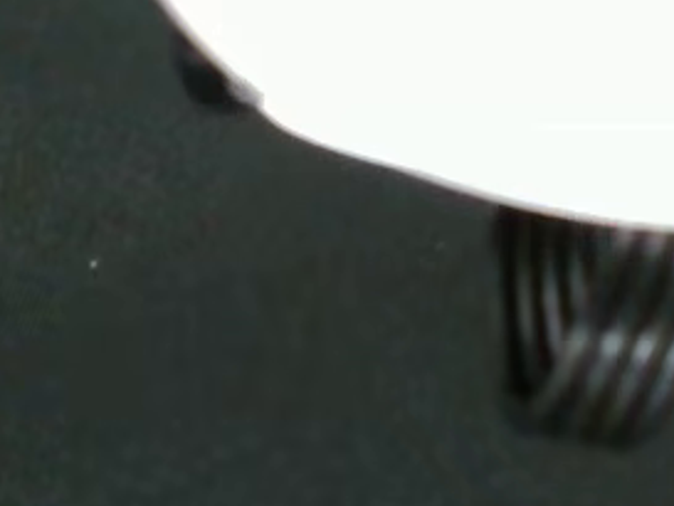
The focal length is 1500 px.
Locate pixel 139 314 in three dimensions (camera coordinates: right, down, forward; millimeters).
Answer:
(-24, 8, 187)

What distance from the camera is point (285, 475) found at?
18.0cm

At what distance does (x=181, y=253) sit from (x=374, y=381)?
2.9 centimetres

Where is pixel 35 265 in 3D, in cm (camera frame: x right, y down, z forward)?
(-3.8, 0.2, 19.1)

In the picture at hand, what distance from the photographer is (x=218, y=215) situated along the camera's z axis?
189 millimetres

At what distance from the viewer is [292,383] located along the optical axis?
0.598ft

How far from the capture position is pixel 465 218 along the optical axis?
0.607 feet

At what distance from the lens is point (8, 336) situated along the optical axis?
0.189 m

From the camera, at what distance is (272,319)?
185mm

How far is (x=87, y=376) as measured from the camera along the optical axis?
7.33 inches

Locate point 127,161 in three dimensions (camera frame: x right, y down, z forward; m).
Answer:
(-0.026, -0.011, 0.193)

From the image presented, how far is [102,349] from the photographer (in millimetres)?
187

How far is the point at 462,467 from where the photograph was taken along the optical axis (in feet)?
0.581
